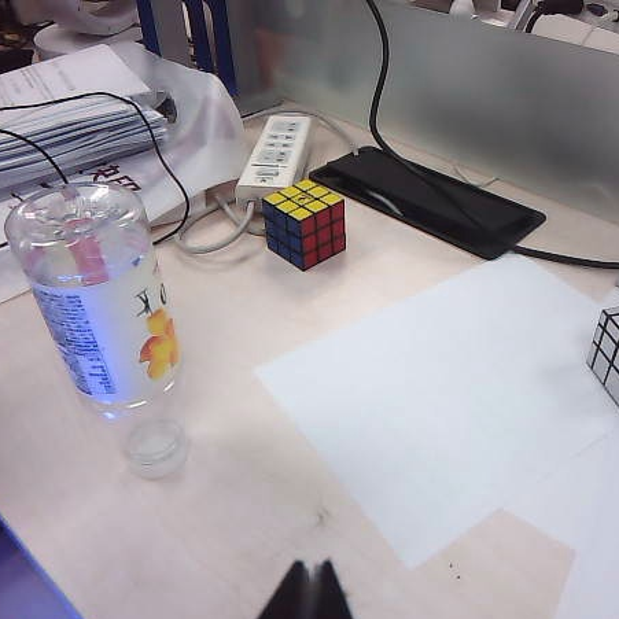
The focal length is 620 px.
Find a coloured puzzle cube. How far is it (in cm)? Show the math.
Pixel: (304, 224)
Edges: (267, 242), (344, 206)
Size in pixels = sqrt((344 - 267)**2 + (242 - 206)**2) = 85 px
True size ~ 8.7 cm
Distance = focal length * true size / size in pixels = 620 * 8.7 / 85 = 63.5 cm
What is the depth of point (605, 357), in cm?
48.5
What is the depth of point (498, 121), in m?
0.713
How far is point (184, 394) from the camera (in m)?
0.490
